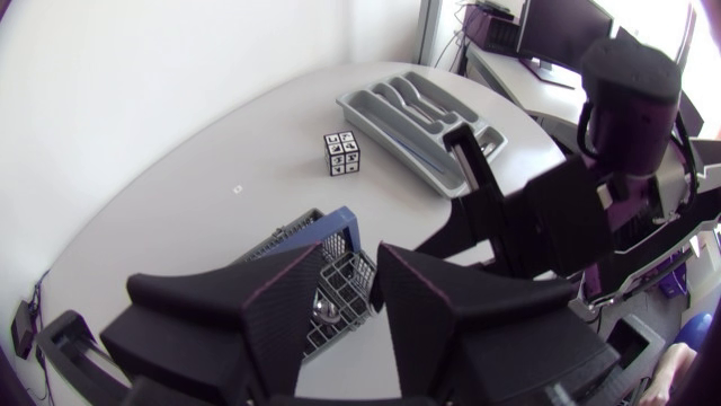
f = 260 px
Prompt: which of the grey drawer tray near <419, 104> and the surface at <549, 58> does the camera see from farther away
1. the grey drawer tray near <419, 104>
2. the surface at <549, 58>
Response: 2

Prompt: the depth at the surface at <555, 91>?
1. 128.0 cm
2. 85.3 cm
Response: 2

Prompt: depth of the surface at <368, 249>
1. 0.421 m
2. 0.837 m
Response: 1

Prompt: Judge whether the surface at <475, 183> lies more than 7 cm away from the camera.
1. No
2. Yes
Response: 2

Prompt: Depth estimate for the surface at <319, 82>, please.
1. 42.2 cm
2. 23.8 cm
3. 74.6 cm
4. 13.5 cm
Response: 3

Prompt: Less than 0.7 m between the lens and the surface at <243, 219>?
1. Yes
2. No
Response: 1

